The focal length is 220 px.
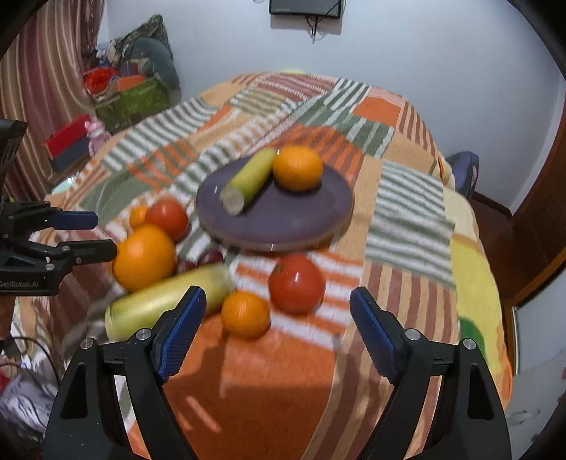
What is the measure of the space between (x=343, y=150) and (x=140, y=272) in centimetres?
37.1

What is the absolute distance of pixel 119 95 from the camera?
2.981 feet

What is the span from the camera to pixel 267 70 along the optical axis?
1092 millimetres

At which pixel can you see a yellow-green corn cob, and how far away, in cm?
(249,180), 24.8 cm

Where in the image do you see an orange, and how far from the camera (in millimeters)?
[298, 169], 254 millimeters

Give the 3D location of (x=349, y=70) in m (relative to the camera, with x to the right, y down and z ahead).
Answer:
(0.424, -0.960, 0.965)

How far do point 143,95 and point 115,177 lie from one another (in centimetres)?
133.8

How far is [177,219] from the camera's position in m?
0.208

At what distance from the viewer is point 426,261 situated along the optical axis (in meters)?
0.216

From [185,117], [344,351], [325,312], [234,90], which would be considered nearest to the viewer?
[344,351]

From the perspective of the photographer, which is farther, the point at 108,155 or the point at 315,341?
the point at 108,155

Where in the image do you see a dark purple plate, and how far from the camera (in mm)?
(283, 219), 245 mm

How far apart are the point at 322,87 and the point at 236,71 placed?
38.19 inches

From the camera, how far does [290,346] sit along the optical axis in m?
0.154

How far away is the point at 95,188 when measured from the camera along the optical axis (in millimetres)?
256

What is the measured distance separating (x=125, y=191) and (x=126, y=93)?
4.247 ft

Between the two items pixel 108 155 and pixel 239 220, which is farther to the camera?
pixel 108 155

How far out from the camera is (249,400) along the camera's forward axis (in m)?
0.118

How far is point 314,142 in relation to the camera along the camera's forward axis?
37.5 centimetres

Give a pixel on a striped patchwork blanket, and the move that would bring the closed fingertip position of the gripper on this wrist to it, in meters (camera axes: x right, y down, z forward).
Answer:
(407, 198), offset (0.193, -0.090, 0.153)

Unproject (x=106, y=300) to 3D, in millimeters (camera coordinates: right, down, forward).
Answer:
(-164, 64, 156)
